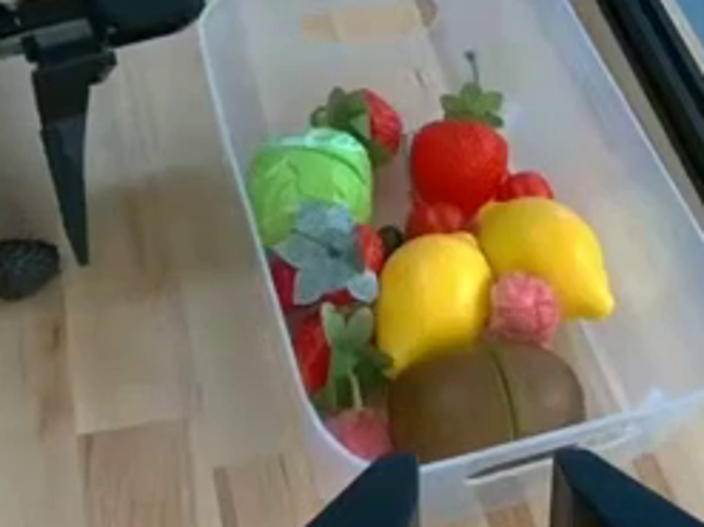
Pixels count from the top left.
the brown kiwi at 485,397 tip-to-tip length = 2.5 inches
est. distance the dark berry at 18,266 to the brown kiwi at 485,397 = 7.0 inches
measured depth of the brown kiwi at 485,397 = 11.6 inches
